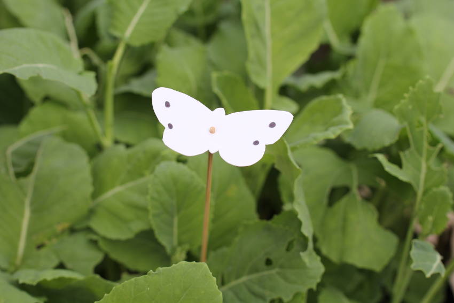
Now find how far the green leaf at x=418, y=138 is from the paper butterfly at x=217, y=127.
134 mm
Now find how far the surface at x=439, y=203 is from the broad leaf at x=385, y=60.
136 mm
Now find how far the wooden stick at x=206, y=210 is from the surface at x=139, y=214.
78 mm
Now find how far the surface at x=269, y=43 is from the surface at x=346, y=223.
117 mm
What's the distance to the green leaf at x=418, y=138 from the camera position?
387 mm
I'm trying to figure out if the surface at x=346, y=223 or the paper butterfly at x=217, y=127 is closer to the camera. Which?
the paper butterfly at x=217, y=127
